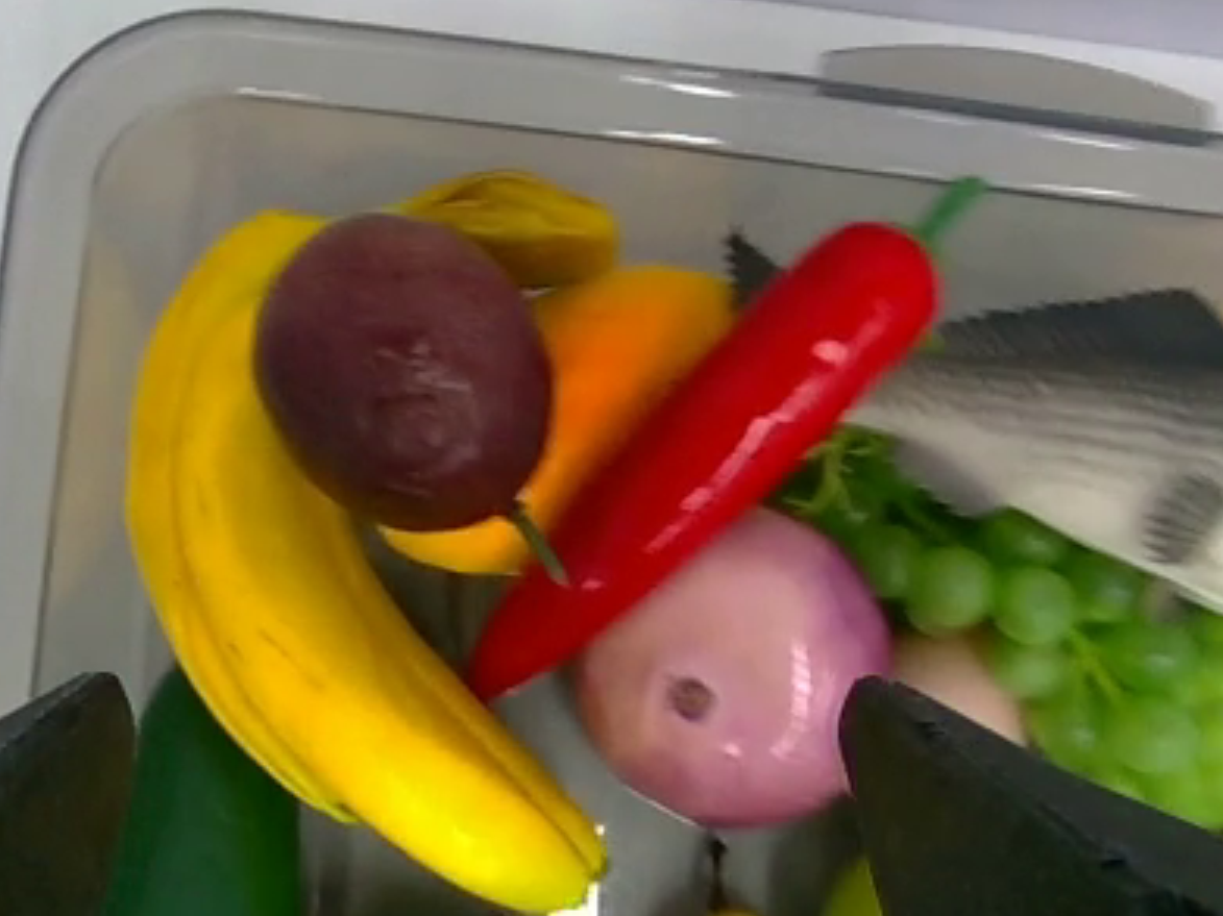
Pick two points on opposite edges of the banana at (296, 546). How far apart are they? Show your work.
True span ≈ 14.6 cm
Opposite edges: (181, 293), (447, 876)
Span in pixels = √((447 − 181)² + (876 − 293)²) = 641 px
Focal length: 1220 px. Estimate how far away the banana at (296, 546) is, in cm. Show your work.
Depth = focal length × true span ÷ span in pixels = 1220 × 14.6 ÷ 641 = 27.8 cm
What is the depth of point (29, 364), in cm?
24.4
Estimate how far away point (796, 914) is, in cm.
33.6
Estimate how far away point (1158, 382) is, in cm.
27.3
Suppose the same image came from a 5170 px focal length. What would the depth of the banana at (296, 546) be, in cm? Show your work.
Depth = focal length × true span ÷ span in pixels = 5170 × 14.6 ÷ 641 = 117.8 cm
